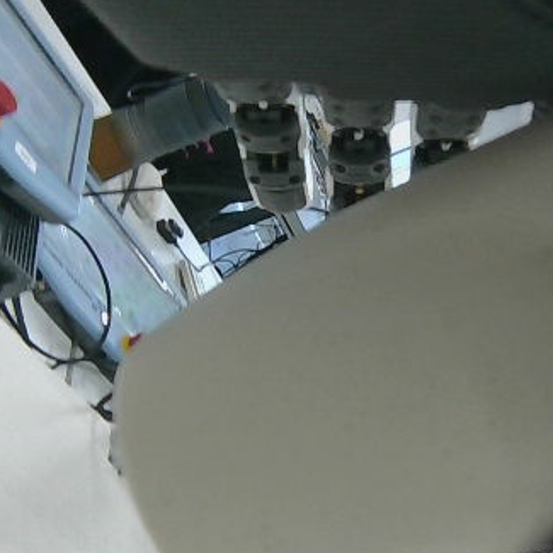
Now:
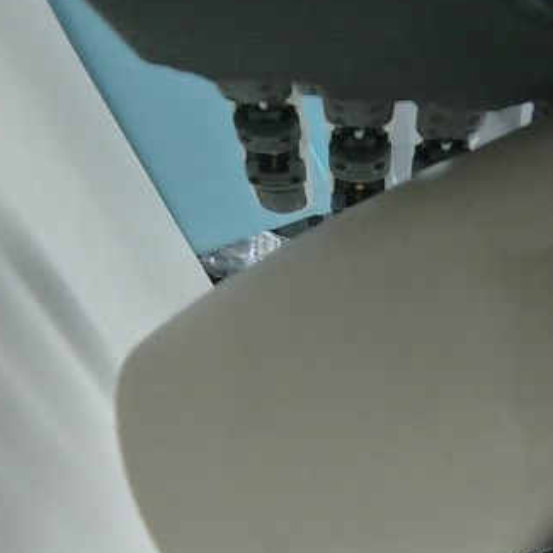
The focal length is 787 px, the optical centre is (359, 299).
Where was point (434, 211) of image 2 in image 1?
moved
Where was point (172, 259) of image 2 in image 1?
out of view
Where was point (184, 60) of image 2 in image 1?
on the gripper
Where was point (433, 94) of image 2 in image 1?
on the gripper
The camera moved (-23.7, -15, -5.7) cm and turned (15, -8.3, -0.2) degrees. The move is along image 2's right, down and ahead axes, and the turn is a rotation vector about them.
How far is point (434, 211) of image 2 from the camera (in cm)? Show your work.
In image 1: it moved, so can't triangulate
Estimated depth ≈ 11.3 cm
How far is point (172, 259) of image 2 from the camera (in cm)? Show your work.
In image 1: out of view, so can't triangulate
Estimated depth ≈ 40.7 cm
